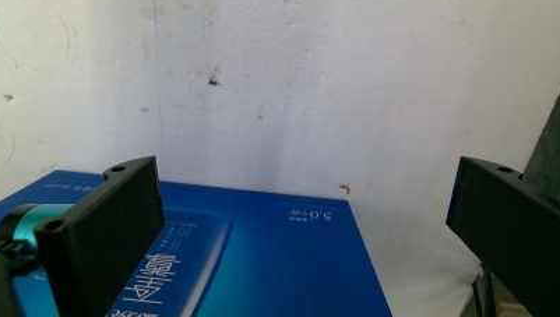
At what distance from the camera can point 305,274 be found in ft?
0.565

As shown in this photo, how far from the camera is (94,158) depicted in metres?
0.244

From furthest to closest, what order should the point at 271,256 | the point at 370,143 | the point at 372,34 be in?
1. the point at 370,143
2. the point at 372,34
3. the point at 271,256

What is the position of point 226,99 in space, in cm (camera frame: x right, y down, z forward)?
(-4.0, -4.4, 22.7)

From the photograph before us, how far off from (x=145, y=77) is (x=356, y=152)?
0.558 feet

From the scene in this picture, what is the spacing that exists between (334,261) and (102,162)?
7.76 inches

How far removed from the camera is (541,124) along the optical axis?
236mm

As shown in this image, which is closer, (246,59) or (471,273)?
(246,59)

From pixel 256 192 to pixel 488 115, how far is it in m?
0.191

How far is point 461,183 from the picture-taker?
0.310ft

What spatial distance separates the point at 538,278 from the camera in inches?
2.72

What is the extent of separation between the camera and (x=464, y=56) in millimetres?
216

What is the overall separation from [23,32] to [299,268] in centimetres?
24.5

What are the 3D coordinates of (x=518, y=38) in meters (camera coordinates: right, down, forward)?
(0.167, -0.084, 0.212)

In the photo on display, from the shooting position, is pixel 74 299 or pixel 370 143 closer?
pixel 74 299

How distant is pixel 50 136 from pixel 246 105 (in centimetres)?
15.8

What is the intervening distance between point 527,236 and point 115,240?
100 millimetres

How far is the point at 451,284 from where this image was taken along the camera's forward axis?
0.299m

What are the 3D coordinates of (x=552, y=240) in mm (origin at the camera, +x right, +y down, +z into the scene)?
(59, 18, 66)

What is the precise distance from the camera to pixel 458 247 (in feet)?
0.923

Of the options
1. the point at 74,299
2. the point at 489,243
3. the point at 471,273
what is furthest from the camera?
the point at 471,273

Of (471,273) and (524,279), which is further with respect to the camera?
(471,273)

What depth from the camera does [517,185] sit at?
7.6cm
